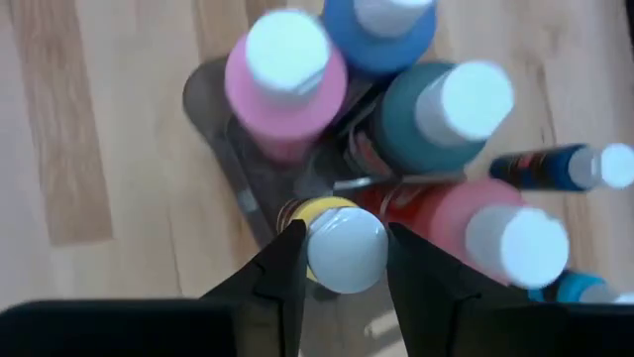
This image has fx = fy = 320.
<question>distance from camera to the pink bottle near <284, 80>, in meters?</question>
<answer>Approximately 0.105 m.</answer>
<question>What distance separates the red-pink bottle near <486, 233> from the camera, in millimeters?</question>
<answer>Approximately 114 mm.</answer>
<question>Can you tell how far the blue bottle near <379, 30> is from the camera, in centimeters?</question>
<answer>Approximately 12.3 cm.</answer>
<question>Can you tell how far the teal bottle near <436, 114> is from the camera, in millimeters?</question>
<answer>Approximately 112 mm.</answer>
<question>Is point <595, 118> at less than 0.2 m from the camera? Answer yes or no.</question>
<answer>No.</answer>
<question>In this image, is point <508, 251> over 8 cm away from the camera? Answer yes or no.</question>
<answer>Yes.</answer>
